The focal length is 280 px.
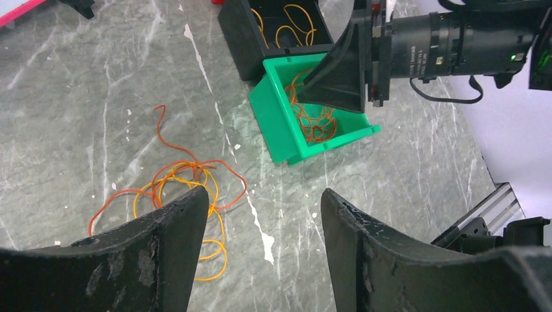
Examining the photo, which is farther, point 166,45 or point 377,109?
point 377,109

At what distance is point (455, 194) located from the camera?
0.57 metres

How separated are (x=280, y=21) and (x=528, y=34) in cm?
30.7

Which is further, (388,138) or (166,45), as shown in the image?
(388,138)

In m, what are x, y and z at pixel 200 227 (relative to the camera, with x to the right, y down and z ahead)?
(-0.036, 0.033, 0.133)

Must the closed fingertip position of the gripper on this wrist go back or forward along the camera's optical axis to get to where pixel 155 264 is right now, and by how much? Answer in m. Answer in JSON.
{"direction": "back", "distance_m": 0.066}

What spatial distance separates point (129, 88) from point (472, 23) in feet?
1.11

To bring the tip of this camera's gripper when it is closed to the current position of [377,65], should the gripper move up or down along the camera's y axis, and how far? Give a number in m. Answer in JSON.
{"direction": "up", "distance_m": 0.103}

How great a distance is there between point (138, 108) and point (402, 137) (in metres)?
0.45

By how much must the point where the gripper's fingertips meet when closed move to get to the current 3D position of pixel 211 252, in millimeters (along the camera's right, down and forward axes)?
(-65, 88, 162)

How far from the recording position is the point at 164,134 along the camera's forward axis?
1.047 ft

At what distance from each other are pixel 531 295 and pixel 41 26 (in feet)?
1.31

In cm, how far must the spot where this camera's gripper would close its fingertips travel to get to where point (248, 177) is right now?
20.9

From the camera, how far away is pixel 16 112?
0.849ft

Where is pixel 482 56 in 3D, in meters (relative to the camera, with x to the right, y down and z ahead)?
(0.175, -0.086, 0.235)

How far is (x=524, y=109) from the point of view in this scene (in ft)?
2.04

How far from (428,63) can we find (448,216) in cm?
39.6

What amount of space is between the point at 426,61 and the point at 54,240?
37.1 centimetres

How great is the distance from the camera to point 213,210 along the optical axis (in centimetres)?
32.4

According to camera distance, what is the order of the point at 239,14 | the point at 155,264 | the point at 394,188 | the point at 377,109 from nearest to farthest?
the point at 155,264 < the point at 239,14 < the point at 394,188 < the point at 377,109

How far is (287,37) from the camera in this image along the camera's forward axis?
433 mm

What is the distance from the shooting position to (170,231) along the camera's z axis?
0.10m

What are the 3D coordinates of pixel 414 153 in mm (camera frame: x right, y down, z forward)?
(267, -9, 534)

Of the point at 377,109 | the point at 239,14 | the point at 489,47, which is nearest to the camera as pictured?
the point at 489,47

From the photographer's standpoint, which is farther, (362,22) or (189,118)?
(189,118)

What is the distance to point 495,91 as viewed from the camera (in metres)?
0.66

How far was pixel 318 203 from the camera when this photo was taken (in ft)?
1.31
